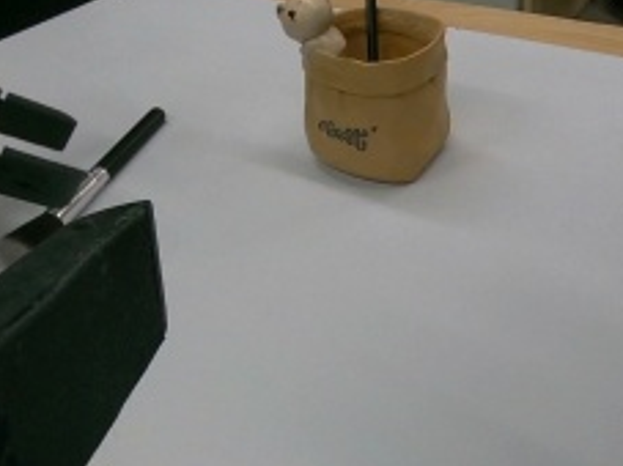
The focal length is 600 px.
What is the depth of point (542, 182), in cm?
32.7
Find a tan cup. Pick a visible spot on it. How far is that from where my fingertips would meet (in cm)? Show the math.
Where the fingertips would meet: at (435, 217), depth ≈ 11.2 cm
Tan cup: at (374, 102), depth ≈ 30.2 cm
Forward = object depth - fingertip depth = 30.2 - 11.2 = 19.0 cm
Right of the fingertips ≈ -1.6 cm
Down from the fingertips ≈ -4.7 cm
Total distance = sqrt(forward^2 + right^2 + down^2) = sqrt(19.0^2 + (-1.6)^2 + (-4.7)^2) = 19.6 cm
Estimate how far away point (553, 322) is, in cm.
25.2
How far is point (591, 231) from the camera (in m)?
0.292
